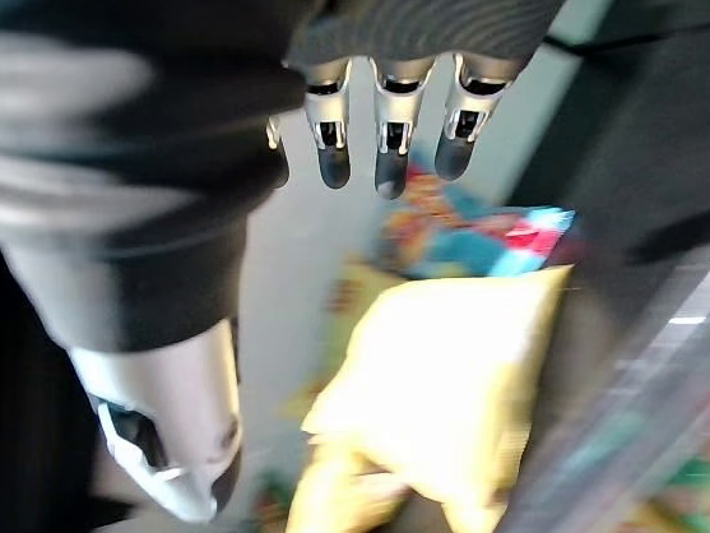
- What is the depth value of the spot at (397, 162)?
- roughly 19.0 cm
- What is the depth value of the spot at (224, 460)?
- roughly 9.0 cm
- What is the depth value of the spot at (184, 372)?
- roughly 6.8 cm
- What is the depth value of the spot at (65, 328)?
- roughly 5.8 cm
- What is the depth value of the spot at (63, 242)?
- roughly 4.7 cm
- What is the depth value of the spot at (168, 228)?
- roughly 5.1 cm
